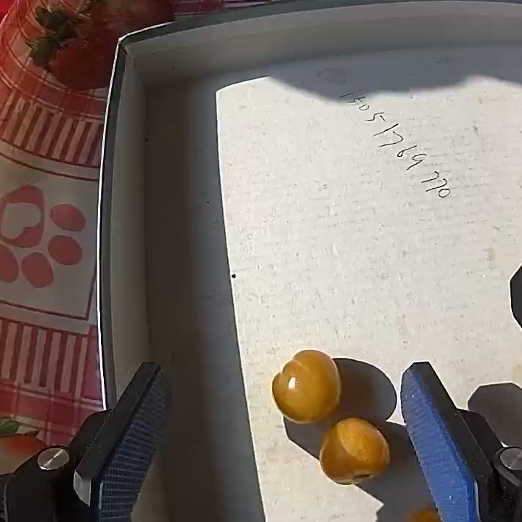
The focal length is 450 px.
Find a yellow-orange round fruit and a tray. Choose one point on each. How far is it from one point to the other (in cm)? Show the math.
Yellow-orange round fruit: pixel (307, 388), depth ≈ 13.2 cm
Tray: pixel (271, 212), depth ≈ 17.1 cm
Gap in the image plane ≈ 5.8 cm
Depth gap = 17.1 − 13.2 = 3.9 cm
Straight-line distance = √(gap in the image plane² + depth gap²) = √(5.8² + 3.9²) = 7.0 cm
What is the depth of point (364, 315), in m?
0.15
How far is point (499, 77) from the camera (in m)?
0.19
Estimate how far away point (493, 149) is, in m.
0.17
